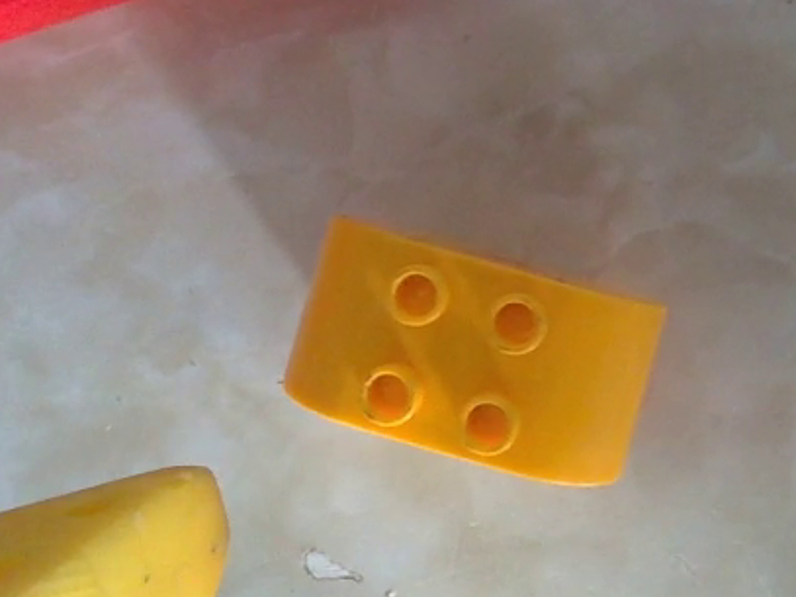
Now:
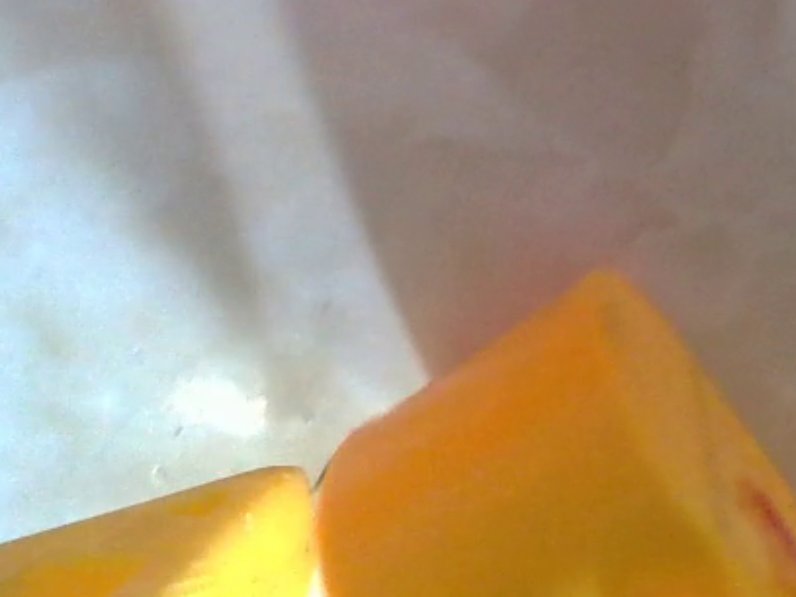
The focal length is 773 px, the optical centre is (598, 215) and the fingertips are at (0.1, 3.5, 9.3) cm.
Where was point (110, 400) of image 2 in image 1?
[75, 394]
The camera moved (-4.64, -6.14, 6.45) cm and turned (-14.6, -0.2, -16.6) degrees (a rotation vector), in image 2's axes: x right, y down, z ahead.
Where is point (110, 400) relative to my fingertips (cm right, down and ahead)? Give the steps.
In image 1: (75, 394)
Lens distortion: small
Corrected for the turn = (75, 394) rotated by (14.6, 0.2, 16.6) degrees = (79, 42)
Shift in y = 42 - 400 = -358 px
Pixels from centre = 42 - 215 = -173 px
Depth = (focal length * move down - pixels from centre * move ahead) / shift = (773 * (-6.14) - (-173) * 6.45) / (-358) = (-4746.22 - (-1115.85)) / (-358) = -3630.37 / (-358) = 10.1 cm
Right of the camera = (x - centre x) * depth / focal length = (110 - 598) * 10.1 / 773 = -6.4 cm
Down from the camera = (y - centre y) * depth / focal length = (400 - 215) * 10.1 / 773 = 2.4 cm
From the fingertips = (right, down, depth) - fingertips = (-6.4, 2.4, 10.1) - (0.1, 3.5, 9.3) = (-6.5, -1.1, 0.8) cm
Is that point where the fingertips would close? no
